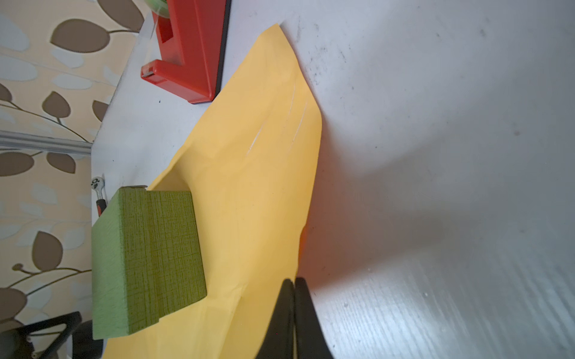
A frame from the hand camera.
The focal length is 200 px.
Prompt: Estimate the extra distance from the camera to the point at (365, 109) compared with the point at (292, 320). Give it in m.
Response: 0.068

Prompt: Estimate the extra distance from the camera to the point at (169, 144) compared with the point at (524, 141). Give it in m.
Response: 0.227

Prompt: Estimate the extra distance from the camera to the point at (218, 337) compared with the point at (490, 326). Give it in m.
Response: 0.120

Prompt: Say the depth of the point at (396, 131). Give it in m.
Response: 0.125

